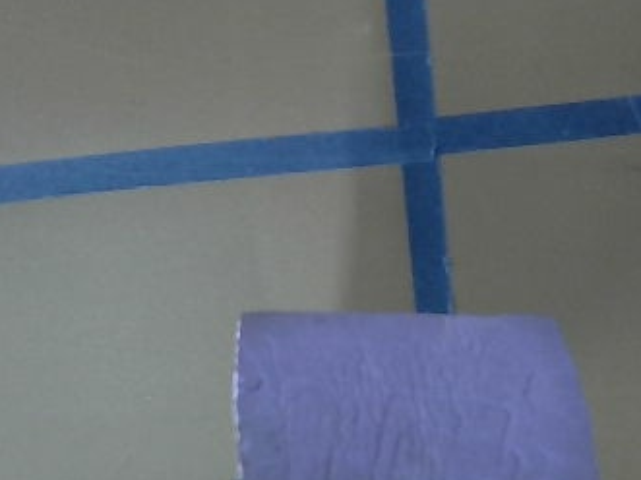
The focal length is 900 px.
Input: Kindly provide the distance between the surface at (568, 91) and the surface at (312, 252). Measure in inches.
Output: 3.0 inches
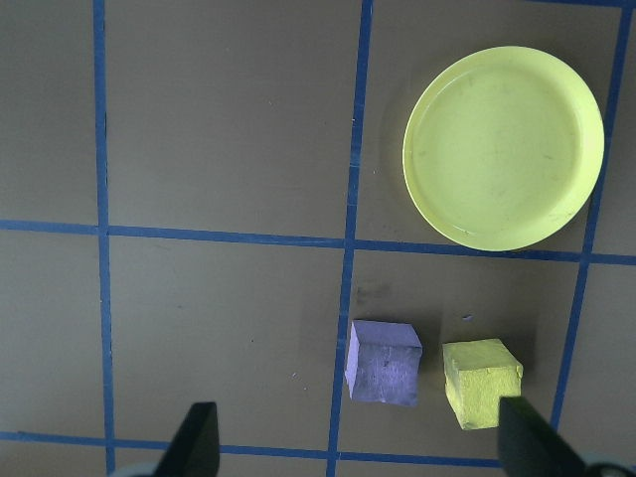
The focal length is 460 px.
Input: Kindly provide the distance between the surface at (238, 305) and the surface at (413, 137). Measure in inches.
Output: 9.5 inches
